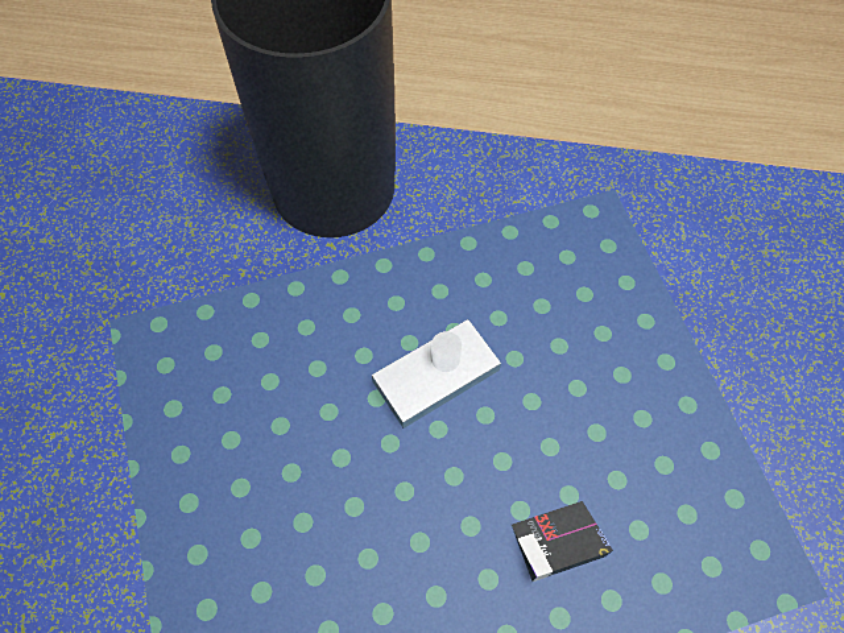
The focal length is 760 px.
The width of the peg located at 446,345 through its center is 3 centimeters.
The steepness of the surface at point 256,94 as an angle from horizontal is 90°.
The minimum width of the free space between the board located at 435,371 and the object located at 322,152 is 15 centimeters.
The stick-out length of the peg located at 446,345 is 3 centimeters.
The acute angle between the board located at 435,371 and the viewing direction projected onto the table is 57°.
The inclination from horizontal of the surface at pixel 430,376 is 1°.
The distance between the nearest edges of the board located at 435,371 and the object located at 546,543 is 12 centimeters.
